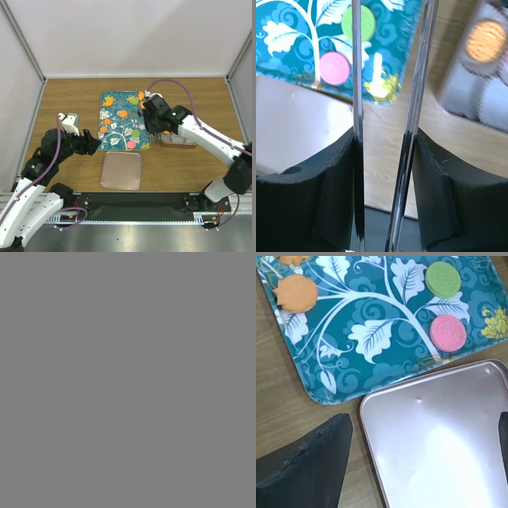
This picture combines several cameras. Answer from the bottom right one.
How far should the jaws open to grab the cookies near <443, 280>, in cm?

4.5 cm

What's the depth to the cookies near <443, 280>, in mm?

409 mm

